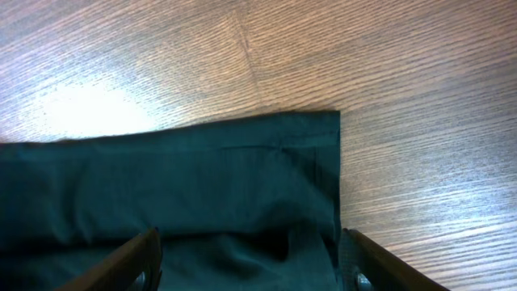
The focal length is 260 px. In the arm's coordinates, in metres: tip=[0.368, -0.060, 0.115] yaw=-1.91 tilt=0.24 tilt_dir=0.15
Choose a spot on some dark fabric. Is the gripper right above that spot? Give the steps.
Dark fabric: at (227, 182)
Spot straight below the gripper: (274, 155)
Gap right in the image: about -0.040 m
Gap up in the image: about -0.026 m
Image right, in the arm's axes = (cos(yaw), sin(yaw)) = (cos(-1.91), sin(-1.91)) = (-0.333, -0.943)
Image up, in the arm's axes = (-sin(yaw), cos(yaw)) = (0.943, -0.333)
Move = gap right * image right + gap up * image up = -0.040 * (-0.333, -0.943) + (-0.026) * (0.943, -0.333) = (-0.011, 0.046) m
New position = tip + move = (0.368, -0.060) + (-0.011, 0.046) = (0.357, -0.014) m
Length of the move = sqrt((-0.011)^2 + 0.046^2) = 0.047 m
Lined up (within 0.02 m)? 0.047 >= 0.02, so no
